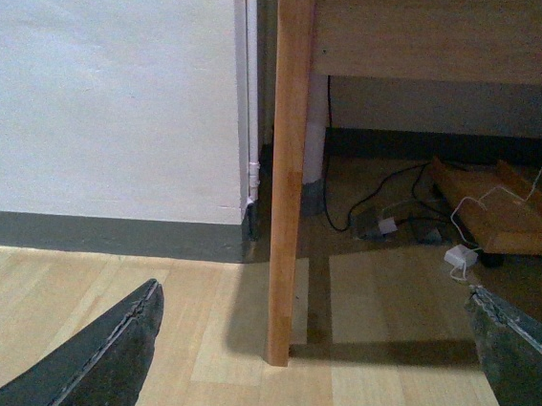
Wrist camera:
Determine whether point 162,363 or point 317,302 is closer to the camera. Point 162,363.
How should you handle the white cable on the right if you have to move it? I should grip it gently and lift it slowly, so it doesn't snag or pull on anything it's attached to.
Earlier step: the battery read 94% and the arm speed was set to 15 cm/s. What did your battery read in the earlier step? The battery read 94%.
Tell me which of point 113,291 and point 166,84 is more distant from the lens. Point 113,291.
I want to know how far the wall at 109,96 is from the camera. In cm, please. 72.3 cm.
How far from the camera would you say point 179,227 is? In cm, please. 88.3 cm.
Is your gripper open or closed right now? My gripper is open, with its two fingers spread wide apart.
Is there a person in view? No, there is no person in view.
